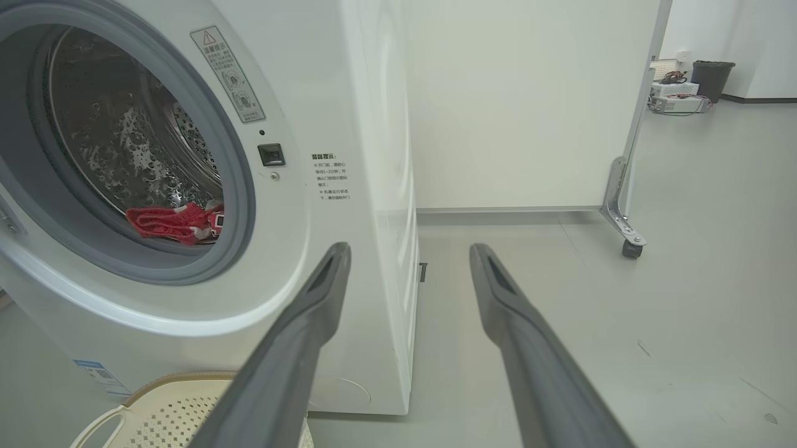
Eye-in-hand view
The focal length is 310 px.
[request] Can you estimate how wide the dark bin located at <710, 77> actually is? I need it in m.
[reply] 0.216
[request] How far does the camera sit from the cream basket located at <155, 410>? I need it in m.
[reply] 0.438
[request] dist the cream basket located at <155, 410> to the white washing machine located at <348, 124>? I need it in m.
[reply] 0.505
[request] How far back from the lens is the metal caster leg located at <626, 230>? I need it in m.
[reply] 0.805
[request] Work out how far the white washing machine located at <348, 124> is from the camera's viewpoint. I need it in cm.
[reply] 24.9
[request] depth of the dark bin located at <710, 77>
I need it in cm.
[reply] 191.5
